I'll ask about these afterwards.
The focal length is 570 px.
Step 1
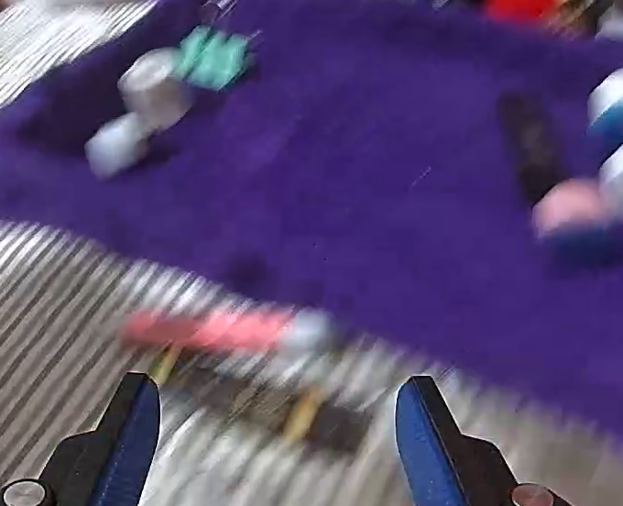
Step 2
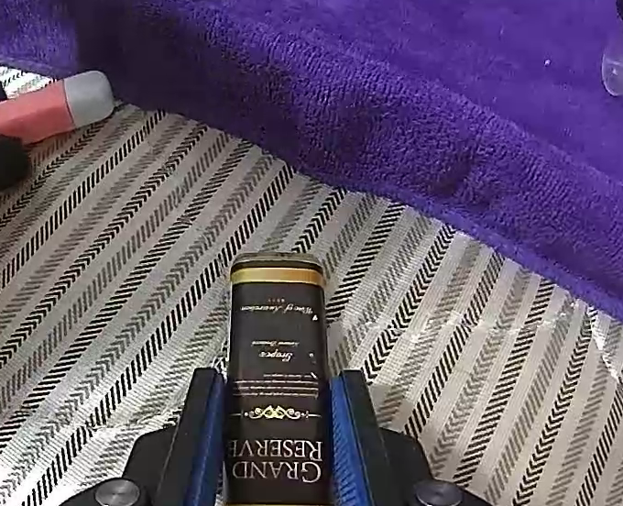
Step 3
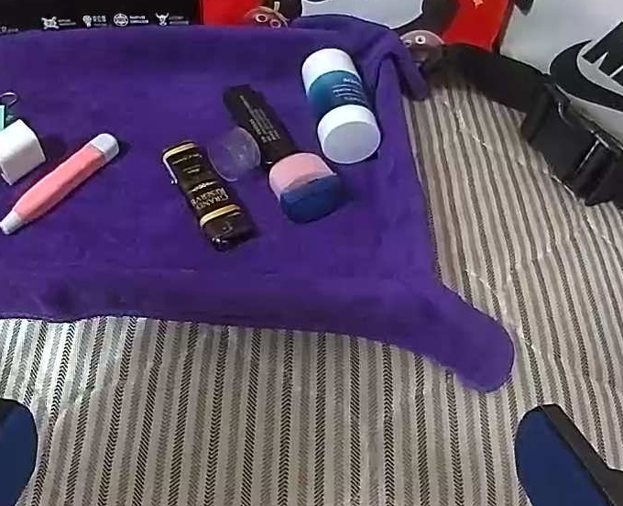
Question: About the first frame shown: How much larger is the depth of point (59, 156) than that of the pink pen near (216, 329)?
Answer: Around 0.069 m

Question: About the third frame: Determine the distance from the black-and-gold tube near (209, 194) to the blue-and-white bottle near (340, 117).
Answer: Around 0.087 m

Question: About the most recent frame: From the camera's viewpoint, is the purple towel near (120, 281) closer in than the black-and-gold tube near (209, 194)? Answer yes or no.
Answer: Yes

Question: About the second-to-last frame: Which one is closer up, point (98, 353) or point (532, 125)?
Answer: Point (98, 353)

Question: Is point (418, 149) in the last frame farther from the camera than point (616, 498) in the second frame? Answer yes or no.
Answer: Yes

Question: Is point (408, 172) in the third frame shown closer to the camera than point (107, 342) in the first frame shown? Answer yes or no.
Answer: No

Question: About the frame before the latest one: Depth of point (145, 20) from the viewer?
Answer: Around 0.147 m

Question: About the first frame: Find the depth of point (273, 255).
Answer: Around 0.197 m

